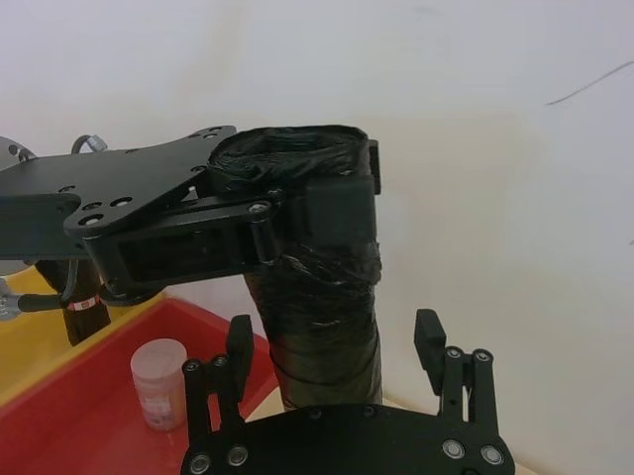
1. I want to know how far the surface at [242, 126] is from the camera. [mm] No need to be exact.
The depth of the surface at [242, 126] is 321 mm.
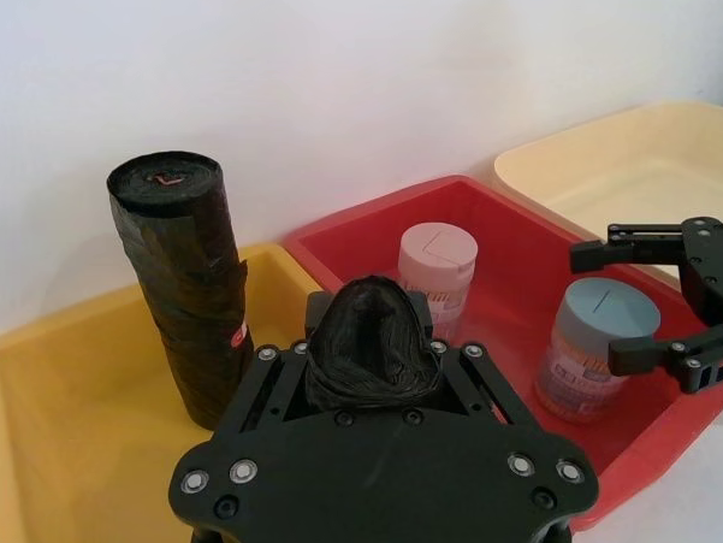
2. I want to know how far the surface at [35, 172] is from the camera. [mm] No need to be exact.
The depth of the surface at [35, 172] is 224 mm.
